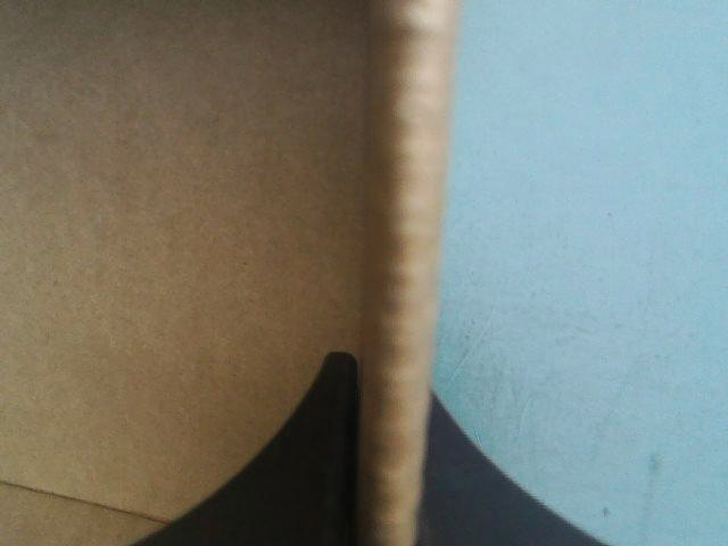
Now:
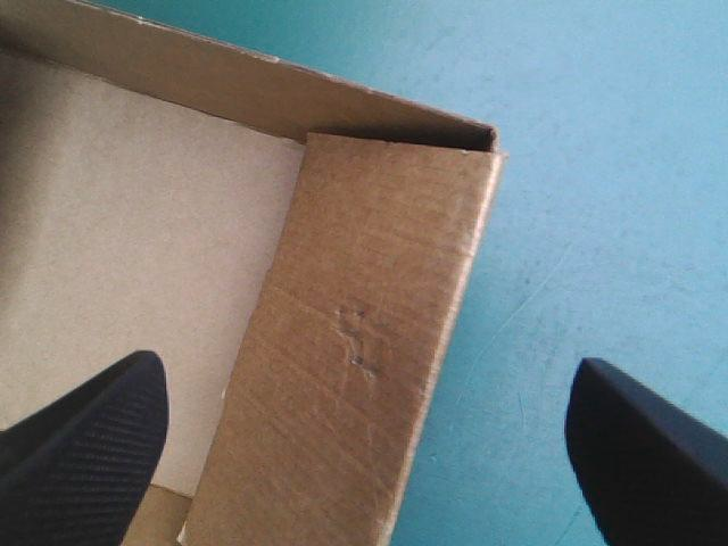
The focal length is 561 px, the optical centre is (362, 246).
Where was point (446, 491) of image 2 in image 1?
hidden
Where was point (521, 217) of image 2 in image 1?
[456, 290]
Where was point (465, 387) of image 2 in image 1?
hidden
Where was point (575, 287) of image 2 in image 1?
[503, 337]
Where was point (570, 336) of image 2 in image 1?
[506, 376]
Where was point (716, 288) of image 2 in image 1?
[607, 327]
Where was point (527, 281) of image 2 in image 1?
[467, 337]
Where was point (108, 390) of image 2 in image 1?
on the gripper
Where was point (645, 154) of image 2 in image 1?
[537, 236]
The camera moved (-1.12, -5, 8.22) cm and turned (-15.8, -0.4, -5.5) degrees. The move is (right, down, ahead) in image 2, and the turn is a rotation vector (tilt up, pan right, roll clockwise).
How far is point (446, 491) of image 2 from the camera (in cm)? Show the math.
In image 1: hidden, so can't triangulate
Estimated depth ≈ 26.3 cm
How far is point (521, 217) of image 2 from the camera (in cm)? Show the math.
In image 1: (456, 290)
Lens distortion: small
With the camera's turn undone = (456, 290) rotated by (15.8, 0.4, 5.5) degrees = (464, 143)
Parallax in y = 143 - 217 = -74 px
Pixels from centre = 143 - 246 = -103 px
Depth = (focal length · move down - pixels from centre · move ahead) / parallax = (561 · (-5) - (-103) · 8.22) / (-74) = (-2805 - (-846.66)) / (-74) = -1958.34 / (-74) = 26.5 cm
